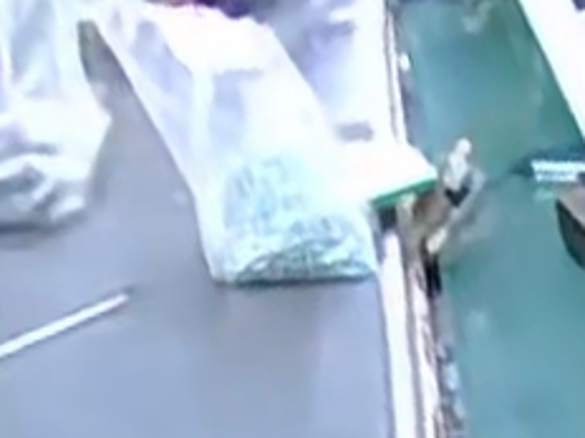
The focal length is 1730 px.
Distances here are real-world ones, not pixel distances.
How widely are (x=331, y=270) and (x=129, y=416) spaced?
14.1cm

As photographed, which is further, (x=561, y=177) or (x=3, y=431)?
(x=561, y=177)

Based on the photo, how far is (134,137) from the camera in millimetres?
937

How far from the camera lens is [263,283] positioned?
785 millimetres

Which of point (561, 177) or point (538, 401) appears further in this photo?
point (561, 177)

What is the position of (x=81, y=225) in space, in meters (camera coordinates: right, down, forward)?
(-0.110, 0.003, 0.903)

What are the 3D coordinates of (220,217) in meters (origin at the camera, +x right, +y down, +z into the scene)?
(-0.034, -0.001, 0.819)

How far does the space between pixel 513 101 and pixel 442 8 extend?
0.120 meters

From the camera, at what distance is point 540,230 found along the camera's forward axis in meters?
0.916

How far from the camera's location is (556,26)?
1465mm

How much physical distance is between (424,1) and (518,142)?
170 millimetres

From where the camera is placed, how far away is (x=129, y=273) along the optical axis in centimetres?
83.1

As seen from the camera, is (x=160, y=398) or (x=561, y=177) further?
(x=561, y=177)

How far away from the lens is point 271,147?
2.780 ft

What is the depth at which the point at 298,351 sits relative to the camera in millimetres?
724

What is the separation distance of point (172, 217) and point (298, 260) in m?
0.134

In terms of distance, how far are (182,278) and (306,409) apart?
0.159 meters

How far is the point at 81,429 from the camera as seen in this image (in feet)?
2.226

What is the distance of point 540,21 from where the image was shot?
1460 mm

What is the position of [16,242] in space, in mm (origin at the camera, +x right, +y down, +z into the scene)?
(-140, 12, 879)

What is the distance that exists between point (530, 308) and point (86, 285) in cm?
21.1
